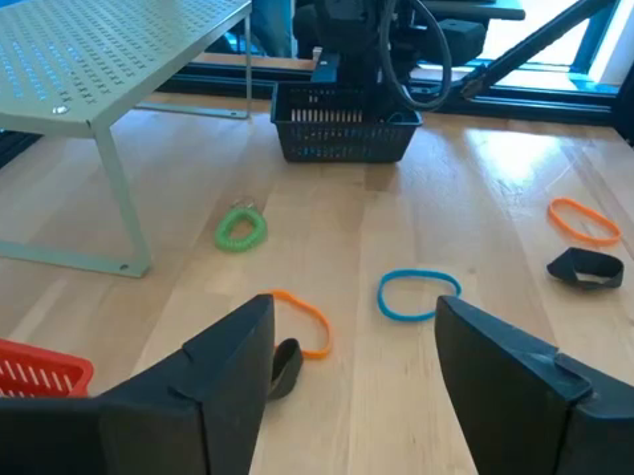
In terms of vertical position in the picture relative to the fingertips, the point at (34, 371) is further down.
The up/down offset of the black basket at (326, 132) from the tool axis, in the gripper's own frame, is 0.01 metres up.
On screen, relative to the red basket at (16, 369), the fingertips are higher.
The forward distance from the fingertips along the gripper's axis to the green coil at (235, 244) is 0.24 metres.
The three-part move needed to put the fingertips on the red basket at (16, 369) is 0.17 metres left, 0.08 metres down and 0.09 metres forward.
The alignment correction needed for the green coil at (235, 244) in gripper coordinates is 0.08 metres left and 0.07 metres down.
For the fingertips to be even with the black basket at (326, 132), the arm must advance 0.35 metres.
